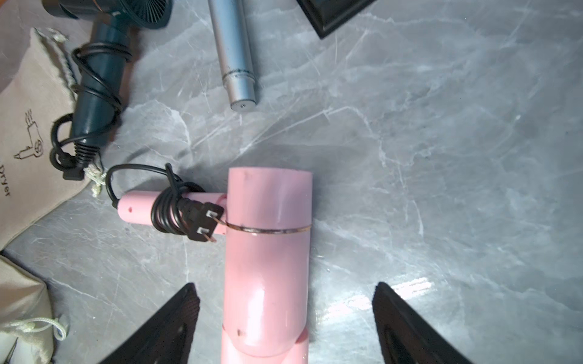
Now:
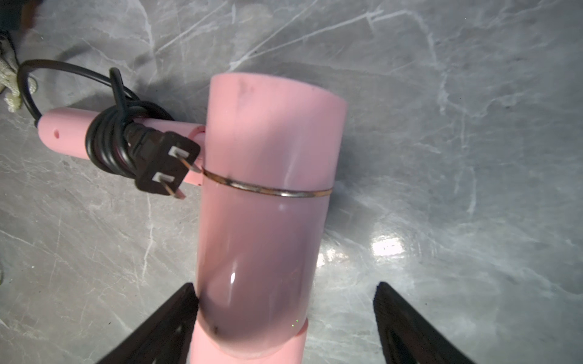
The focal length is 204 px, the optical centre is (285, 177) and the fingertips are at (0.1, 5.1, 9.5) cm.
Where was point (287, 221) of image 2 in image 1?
[281, 250]
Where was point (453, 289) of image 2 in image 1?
[425, 298]
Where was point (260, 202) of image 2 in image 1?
[263, 239]
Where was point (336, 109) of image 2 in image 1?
[306, 178]
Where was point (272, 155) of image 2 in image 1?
[267, 210]
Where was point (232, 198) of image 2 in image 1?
[245, 239]
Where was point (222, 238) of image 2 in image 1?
[239, 264]
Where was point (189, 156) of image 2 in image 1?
[218, 215]
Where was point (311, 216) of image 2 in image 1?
[297, 245]
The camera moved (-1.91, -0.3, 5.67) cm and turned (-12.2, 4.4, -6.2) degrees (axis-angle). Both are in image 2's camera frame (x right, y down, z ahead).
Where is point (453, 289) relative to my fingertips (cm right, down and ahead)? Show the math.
Same point in image 1: (425, 298)
Lens distortion: small
Corrected for the turn = (425, 298) rotated by (12.2, -4.4, 6.2) degrees = (382, 253)
Parallax in x = 382 − 453 = -71 px
Pixels from centre = 382 − 285 = 97 px
Depth = (focal length × move right − pixels from centre × move ahead) / parallax = (204 × (-1.91) − 97 × 5.67) / (-71) = (-389.64 − 549.99) / (-71) = -939.63 / (-71) = 13.2 cm
Right of the camera ≈ 10.9 cm
Down from the camera ≈ 6.7 cm
From the fingertips = (right, down, depth) − fingertips = (10.9, 6.7, 13.2) − (0.1, 5.1, 9.5) = (10.8, 1.6, 3.7) cm
Between the fingers? no
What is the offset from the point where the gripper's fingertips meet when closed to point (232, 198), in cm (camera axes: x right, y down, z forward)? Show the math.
Same point in image 1: (245, 239)
Lens distortion: small, but non-square pixels can throw off triangulation
Depth by eye ≈ 8.0 cm
Right of the camera = (x − centre x) × depth / focal length = (232 − 285) × 8.0 / 204 = -2.1 cm
Down from the camera = (y − centre y) × depth / focal length = (198 − 177) × 8.0 / 204 = 0.8 cm
From the fingertips = (right, down, depth) − fingertips = (-2.1, 0.8, 8.0) − (0.1, 5.1, 9.5) = (-2.2, -4.3, -1.5) cm
Between the fingers? no
